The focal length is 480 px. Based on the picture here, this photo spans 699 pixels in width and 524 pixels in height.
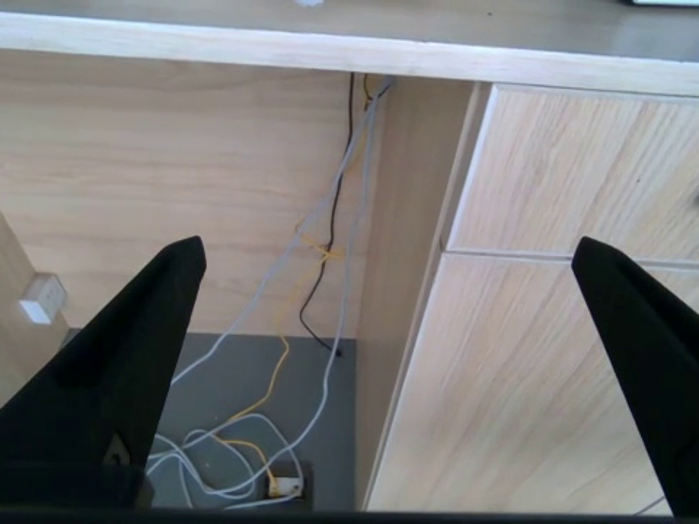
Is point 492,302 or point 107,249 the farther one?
point 107,249

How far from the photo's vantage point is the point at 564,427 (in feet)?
1.86

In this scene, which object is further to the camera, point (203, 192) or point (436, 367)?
point (203, 192)

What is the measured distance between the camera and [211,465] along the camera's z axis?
3.329 ft

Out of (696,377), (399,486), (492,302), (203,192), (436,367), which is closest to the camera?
(696,377)

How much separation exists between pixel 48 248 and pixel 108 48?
91.2cm

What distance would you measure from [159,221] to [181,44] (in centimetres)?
75.3

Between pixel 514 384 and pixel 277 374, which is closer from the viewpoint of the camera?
pixel 514 384

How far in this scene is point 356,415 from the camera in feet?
3.49

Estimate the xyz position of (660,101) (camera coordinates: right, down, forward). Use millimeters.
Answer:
(177, -92, 276)

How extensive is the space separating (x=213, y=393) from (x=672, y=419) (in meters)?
1.12

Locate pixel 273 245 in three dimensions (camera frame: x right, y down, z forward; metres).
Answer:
(-0.155, -0.030, 0.993)

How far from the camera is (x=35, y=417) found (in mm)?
74

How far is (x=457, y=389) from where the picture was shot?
514 millimetres

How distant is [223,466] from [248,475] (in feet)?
0.18

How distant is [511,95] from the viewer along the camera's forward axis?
275 millimetres

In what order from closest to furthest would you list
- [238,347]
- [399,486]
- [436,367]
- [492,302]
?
1. [492,302]
2. [436,367]
3. [399,486]
4. [238,347]

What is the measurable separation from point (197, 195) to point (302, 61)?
0.69 metres

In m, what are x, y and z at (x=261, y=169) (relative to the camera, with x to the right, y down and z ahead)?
(-0.155, -0.160, 0.864)

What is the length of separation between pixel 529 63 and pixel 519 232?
0.439 feet

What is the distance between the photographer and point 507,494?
71.6cm

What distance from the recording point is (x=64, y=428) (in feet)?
0.24

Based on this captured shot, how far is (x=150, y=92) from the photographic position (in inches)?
30.41
